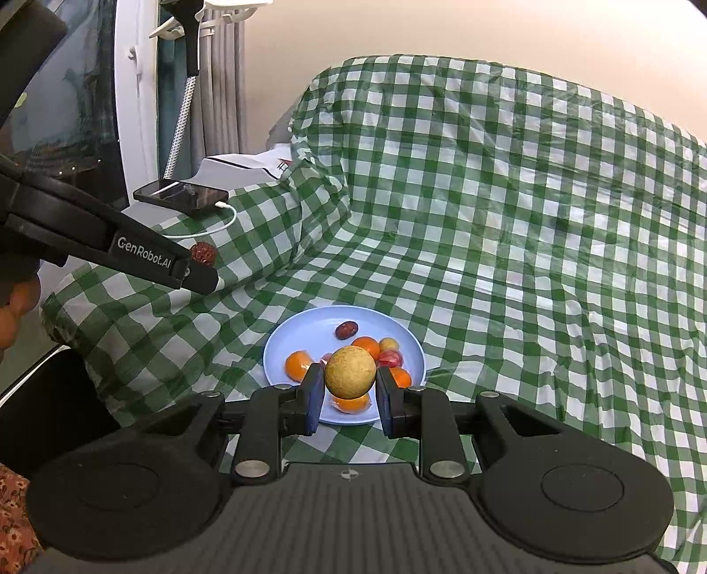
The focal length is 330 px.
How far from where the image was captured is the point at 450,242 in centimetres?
64.6

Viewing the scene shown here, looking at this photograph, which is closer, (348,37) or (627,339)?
(627,339)

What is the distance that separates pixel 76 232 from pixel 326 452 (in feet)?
0.993

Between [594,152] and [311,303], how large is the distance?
0.647 metres

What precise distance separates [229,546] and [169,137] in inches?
42.13

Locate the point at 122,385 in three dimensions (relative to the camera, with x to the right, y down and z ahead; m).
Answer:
(-0.243, 0.095, 0.280)

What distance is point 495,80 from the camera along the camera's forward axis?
21.34 inches

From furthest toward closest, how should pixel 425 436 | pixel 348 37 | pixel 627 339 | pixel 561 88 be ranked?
pixel 348 37, pixel 561 88, pixel 627 339, pixel 425 436

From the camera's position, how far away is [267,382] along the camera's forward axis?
1.205ft

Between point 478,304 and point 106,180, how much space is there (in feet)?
5.555

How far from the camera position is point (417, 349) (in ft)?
1.357

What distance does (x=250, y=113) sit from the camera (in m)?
0.996

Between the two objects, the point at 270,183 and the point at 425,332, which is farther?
the point at 270,183

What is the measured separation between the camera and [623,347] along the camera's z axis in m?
0.427

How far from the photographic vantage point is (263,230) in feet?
1.691

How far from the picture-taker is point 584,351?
0.427 meters

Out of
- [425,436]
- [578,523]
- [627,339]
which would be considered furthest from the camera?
[627,339]

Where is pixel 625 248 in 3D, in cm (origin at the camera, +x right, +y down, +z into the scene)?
(57.3, -9.8, 51.2)

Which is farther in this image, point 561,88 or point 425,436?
point 561,88

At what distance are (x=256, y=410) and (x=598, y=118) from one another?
2.572 ft

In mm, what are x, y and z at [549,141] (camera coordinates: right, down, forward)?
(409, -319, 539)

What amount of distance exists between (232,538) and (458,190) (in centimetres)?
69.5

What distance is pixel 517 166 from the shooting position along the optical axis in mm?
583
